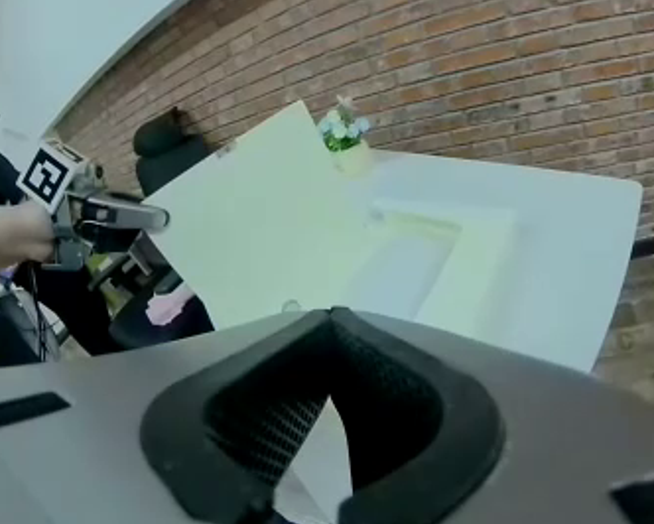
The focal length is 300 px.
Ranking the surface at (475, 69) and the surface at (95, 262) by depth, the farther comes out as the surface at (95, 262).
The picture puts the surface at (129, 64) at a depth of 105.5 centimetres.
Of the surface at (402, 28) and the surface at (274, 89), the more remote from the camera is the surface at (274, 89).
